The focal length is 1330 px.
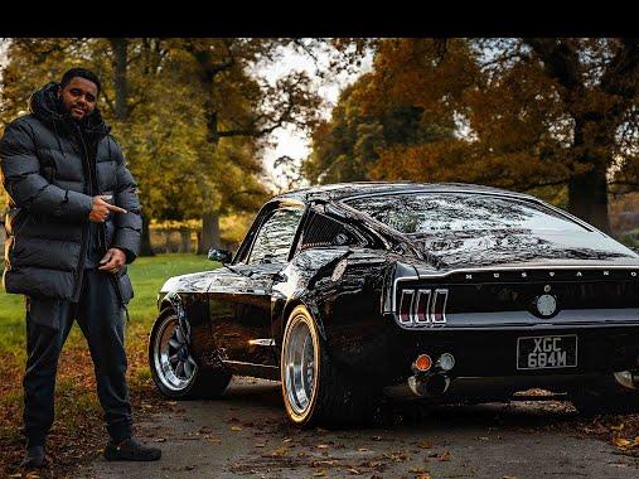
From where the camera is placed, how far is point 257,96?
44.2 m

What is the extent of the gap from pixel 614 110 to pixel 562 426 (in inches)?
643

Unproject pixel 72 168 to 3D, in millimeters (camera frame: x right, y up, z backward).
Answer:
(-1276, 368, -6899)

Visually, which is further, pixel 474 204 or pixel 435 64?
pixel 435 64

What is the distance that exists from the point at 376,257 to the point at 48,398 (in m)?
1.95

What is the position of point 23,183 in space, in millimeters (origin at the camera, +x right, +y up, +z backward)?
(-1491, 282, -6725)

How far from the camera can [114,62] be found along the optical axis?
109 ft

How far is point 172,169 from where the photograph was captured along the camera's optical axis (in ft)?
103

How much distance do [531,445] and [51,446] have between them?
2.76m

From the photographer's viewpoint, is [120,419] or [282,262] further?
[282,262]

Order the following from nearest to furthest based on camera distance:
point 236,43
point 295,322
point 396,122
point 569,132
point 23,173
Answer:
point 23,173 → point 295,322 → point 569,132 → point 236,43 → point 396,122

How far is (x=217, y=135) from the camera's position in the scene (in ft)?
140

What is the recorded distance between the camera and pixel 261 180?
165ft

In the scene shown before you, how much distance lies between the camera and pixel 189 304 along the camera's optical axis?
9.91 m

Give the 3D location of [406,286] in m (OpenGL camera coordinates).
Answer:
(0.47, -0.25, -7.15)

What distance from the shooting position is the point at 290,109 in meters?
44.6

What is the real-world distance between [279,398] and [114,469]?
332 centimetres

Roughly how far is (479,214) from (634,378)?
138 cm

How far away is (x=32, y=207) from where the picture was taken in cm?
674

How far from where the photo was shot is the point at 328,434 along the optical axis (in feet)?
25.7

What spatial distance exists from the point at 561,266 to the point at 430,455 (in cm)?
126

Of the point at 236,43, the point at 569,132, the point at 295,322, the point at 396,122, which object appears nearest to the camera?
the point at 295,322

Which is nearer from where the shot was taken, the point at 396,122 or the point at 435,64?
the point at 435,64
